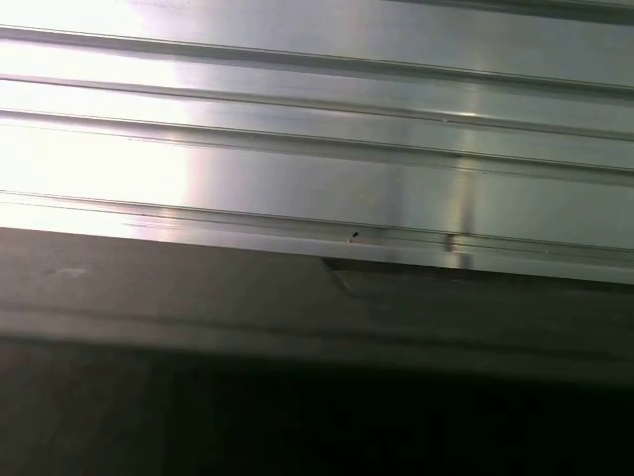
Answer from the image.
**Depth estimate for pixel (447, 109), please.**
7.6 inches

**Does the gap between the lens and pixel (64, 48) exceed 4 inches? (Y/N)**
Y

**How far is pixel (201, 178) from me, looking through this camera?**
8.0 inches

